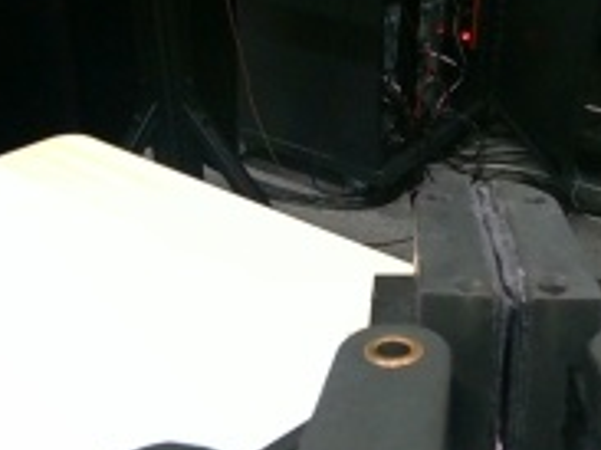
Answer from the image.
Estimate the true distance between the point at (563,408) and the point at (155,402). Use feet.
1.0 feet.
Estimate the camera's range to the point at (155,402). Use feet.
1.2 feet.
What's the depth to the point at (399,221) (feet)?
5.5 feet.
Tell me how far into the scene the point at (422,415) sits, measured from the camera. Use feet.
0.2 feet.
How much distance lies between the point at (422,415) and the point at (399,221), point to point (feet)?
5.4 feet.
